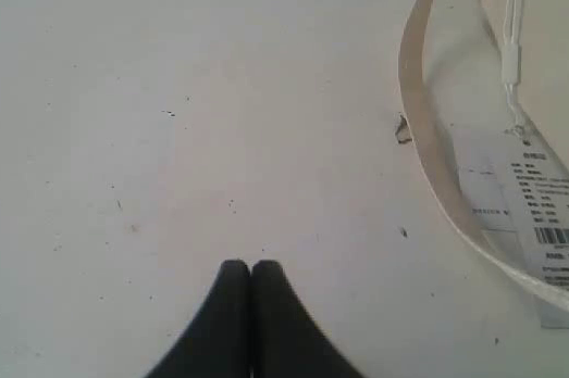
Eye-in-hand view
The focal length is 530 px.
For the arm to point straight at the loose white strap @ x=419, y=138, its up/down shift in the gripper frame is 2.0 cm down.
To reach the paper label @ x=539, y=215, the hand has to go right.
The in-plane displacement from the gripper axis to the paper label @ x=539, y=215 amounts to 14.1 cm right and 4.6 cm down.
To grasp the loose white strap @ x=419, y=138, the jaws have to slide right.
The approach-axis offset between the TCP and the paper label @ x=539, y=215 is 13.4 cm.
